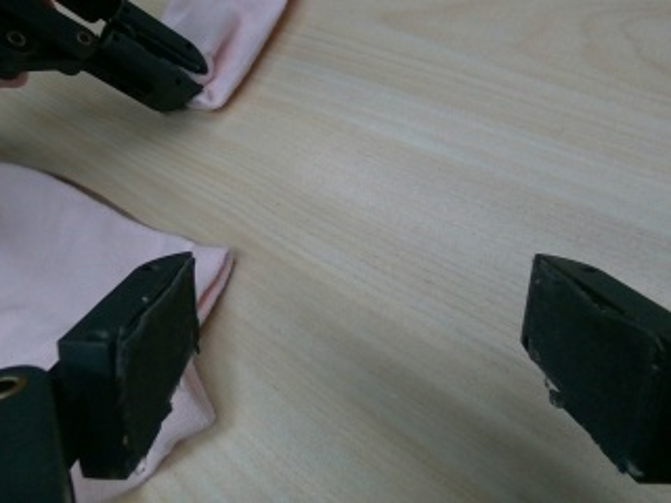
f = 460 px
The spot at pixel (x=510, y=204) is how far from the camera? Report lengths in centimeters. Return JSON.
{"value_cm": 14.1}

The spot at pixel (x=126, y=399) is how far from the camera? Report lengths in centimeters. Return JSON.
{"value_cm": 6.3}

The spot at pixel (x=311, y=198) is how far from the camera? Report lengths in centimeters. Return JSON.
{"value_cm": 16.3}

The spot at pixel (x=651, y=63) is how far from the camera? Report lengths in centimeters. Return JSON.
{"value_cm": 14.6}

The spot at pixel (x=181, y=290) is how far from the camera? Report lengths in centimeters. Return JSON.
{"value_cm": 8.3}

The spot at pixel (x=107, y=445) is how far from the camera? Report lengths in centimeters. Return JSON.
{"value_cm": 6.3}

